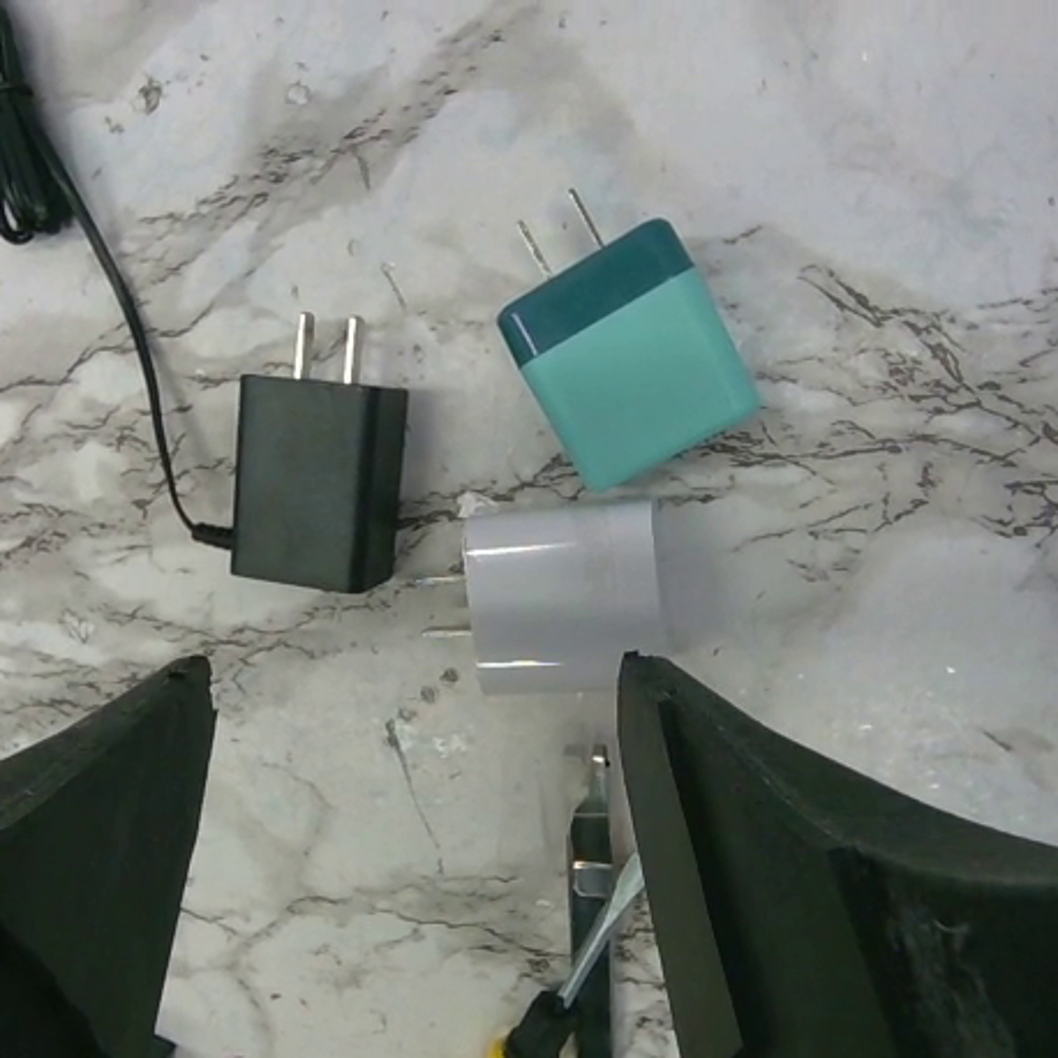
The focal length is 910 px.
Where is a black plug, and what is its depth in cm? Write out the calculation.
Position in the image: (317, 440)
Edges: (236, 446), (400, 459)
Apparent size = √((400 − 236)² + (459 − 446)²) = 165 px
True size ≈ 3.9 cm
Depth = focal length × true size / apparent size = 910 × 3.9 / 165 = 21.5 cm
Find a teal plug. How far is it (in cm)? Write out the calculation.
Position in the image: (620, 345)
Edges: (525, 374), (704, 282)
Apparent size = √((704 − 525)² + (374 − 282)²) = 201 px
True size ≈ 4.0 cm
Depth = focal length × true size / apparent size = 910 × 4.0 / 201 = 18.1 cm
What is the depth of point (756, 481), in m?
0.21
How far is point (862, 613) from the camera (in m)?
0.21
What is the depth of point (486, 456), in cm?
22.3
